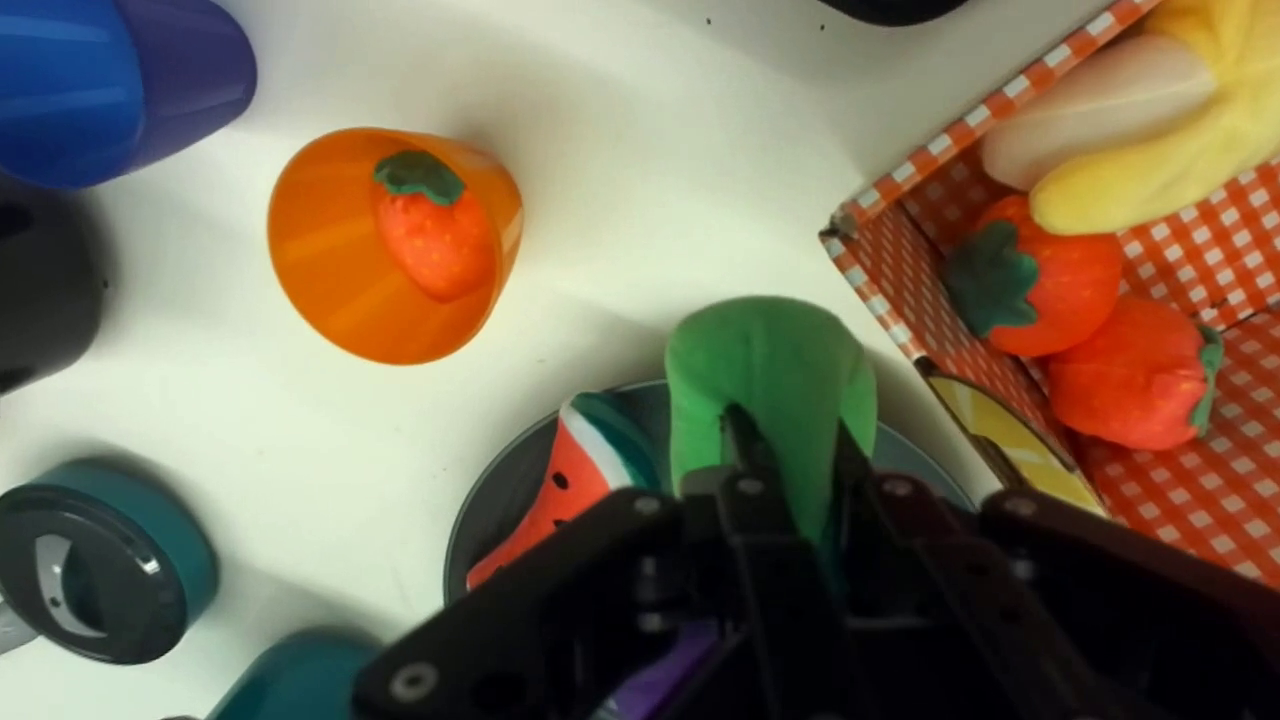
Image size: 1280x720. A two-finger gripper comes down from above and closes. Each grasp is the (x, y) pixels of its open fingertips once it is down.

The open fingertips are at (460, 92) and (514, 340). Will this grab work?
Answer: Yes

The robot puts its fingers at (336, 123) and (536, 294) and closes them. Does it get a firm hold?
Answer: Yes

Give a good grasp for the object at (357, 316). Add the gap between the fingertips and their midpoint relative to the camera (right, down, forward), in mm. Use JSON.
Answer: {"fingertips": [[369, 115], [495, 328]], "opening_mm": 90, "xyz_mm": [-79, -51, 280]}

